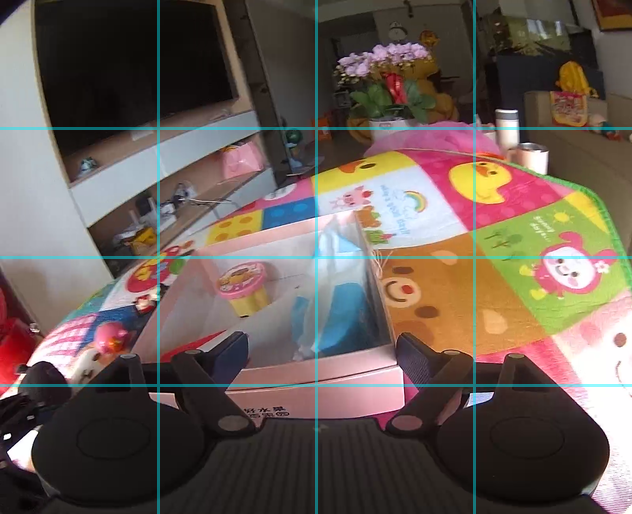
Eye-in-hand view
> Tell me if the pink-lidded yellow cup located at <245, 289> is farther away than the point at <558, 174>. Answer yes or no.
no
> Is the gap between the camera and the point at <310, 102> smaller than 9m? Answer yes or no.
yes
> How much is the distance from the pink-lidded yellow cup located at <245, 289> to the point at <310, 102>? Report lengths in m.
4.45
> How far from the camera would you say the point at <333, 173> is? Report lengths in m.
0.56
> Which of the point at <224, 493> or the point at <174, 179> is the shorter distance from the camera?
point at <224, 493>
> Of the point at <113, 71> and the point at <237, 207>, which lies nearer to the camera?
point at <113, 71>
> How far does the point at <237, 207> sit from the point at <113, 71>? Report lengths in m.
1.24
